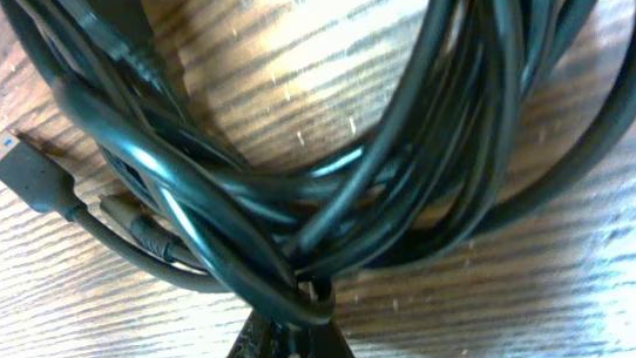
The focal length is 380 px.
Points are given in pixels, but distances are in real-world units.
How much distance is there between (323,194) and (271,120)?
0.073ft

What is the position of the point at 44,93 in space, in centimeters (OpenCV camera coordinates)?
(-8.9, -2.8, 12.0)

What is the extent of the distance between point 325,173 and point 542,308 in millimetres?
53

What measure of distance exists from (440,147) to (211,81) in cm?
5.8

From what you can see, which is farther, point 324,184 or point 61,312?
point 61,312

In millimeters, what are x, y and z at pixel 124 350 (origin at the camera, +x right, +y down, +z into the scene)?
(-73, 65, 140)

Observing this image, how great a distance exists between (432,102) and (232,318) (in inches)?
3.31

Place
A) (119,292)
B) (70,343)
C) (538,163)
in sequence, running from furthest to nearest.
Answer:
1. (70,343)
2. (119,292)
3. (538,163)

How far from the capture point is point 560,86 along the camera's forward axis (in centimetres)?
6.9

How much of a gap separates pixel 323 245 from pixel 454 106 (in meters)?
0.039

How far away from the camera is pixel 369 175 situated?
7.5 centimetres

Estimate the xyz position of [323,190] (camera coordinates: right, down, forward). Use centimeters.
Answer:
(0.1, 0.3, 8.6)

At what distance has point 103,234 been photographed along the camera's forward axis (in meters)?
0.116

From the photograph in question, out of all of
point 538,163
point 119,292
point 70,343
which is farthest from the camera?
point 70,343

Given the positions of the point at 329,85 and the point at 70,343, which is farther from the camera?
the point at 70,343

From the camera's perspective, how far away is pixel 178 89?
0.099 m

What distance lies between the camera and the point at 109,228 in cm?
12.2

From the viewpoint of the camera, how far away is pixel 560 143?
2.79 inches

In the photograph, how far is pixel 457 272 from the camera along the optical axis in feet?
0.276

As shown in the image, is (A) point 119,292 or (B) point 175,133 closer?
(B) point 175,133

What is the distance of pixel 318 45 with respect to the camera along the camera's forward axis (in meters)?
0.083

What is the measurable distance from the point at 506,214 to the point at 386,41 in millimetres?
41

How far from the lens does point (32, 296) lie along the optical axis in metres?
0.155
